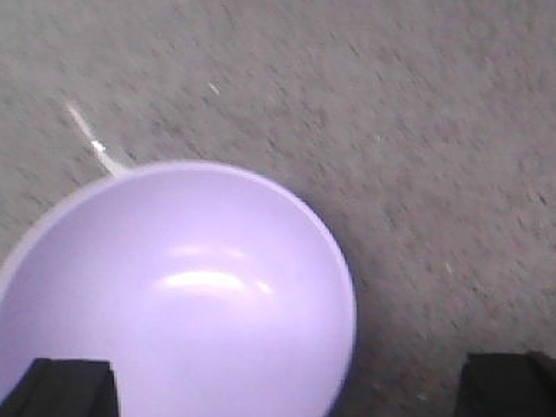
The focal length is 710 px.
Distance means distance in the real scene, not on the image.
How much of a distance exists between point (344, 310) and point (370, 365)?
62mm

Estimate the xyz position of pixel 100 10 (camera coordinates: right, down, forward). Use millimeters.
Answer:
(-98, -110, 403)

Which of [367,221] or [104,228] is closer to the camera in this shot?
[104,228]

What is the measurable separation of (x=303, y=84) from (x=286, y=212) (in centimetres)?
11.5

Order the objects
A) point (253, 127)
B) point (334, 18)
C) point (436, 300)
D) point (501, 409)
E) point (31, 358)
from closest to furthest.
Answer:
point (501, 409) → point (31, 358) → point (436, 300) → point (253, 127) → point (334, 18)

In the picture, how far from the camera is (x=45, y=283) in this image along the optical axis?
0.918 ft

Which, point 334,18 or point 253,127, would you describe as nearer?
point 253,127

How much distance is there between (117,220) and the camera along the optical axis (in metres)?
0.292

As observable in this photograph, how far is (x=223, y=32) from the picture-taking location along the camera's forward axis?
0.392m

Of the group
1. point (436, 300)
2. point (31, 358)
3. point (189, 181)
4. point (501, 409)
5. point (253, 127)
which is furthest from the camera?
point (253, 127)

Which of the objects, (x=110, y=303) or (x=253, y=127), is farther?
(x=253, y=127)

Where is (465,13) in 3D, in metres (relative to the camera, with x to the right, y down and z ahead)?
(0.103, -0.106, 0.392)

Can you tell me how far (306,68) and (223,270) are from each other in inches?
5.19

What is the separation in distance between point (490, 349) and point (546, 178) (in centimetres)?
9.2

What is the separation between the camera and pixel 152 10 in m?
0.402

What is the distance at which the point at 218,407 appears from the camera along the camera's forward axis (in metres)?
0.277

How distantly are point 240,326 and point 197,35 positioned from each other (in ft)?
0.577

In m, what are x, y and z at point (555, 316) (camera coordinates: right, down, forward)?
(0.120, 0.047, 0.310)

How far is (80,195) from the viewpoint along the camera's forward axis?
282mm

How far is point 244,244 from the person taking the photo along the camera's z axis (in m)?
0.297

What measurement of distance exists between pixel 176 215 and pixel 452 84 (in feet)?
0.540

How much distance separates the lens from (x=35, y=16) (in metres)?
0.403

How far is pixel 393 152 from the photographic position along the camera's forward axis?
1.155 feet
